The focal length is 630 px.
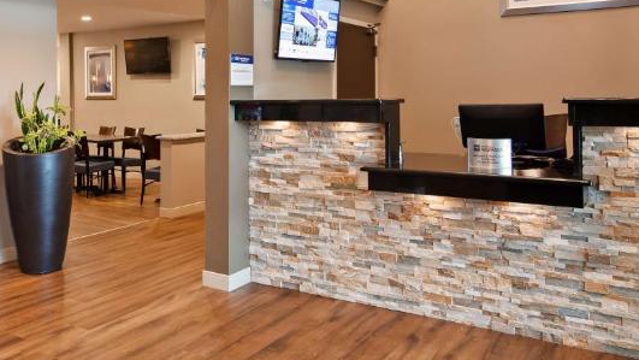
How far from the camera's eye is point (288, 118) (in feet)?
14.6

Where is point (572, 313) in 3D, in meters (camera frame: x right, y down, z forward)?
(1.37, 0.74, 3.78)

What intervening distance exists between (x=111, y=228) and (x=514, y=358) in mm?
4603

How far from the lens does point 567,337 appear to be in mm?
3793

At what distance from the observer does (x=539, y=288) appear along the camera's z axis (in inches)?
152

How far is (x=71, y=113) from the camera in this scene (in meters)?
10.9

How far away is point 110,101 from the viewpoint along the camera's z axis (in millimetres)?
10569

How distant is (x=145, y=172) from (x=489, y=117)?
540 cm

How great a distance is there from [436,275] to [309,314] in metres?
0.83

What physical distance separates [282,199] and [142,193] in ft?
13.6

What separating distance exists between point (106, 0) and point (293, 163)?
115 inches

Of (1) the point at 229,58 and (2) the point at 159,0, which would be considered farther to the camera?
(2) the point at 159,0

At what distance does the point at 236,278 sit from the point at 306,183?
887 mm

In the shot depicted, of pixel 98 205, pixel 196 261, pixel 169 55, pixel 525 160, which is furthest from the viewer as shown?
pixel 169 55

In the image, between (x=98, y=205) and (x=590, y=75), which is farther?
(x=98, y=205)

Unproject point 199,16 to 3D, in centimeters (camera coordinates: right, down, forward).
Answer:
(-150, -203, 769)

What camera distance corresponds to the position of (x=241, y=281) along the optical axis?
15.5ft

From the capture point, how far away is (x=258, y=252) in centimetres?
479

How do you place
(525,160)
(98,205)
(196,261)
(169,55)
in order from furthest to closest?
(169,55)
(98,205)
(196,261)
(525,160)

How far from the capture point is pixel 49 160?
4.67 metres

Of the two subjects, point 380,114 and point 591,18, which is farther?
point 591,18

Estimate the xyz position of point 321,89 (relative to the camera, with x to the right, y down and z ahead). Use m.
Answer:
(0.00, -0.80, 5.71)

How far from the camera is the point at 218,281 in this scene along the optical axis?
4.63 meters
